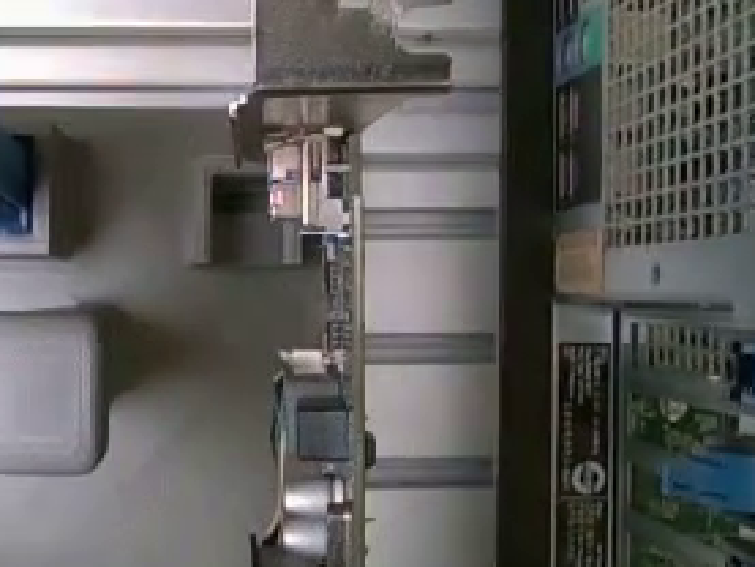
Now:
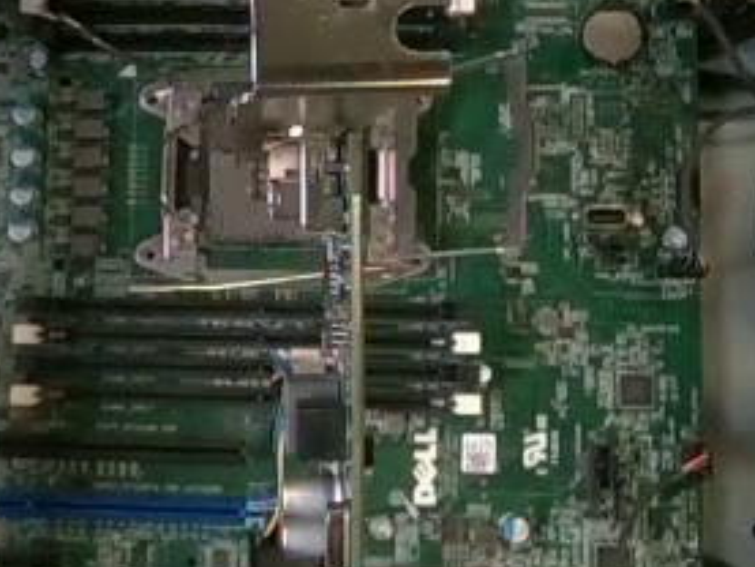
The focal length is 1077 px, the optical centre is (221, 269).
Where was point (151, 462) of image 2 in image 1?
out of view
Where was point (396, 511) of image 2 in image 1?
out of view
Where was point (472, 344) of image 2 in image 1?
out of view
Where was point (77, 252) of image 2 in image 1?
out of view
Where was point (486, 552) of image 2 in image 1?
out of view
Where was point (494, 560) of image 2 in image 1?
out of view
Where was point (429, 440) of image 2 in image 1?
out of view
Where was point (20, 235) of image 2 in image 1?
out of view
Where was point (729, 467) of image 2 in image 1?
out of view
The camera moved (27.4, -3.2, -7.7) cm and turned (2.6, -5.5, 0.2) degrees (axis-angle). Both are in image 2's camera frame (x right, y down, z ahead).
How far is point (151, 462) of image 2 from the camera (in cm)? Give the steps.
In image 1: out of view, so can't triangulate
Depth ≈ 37.4 cm
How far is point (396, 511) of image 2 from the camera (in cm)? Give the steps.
In image 1: out of view, so can't triangulate
Depth ≈ 36.7 cm
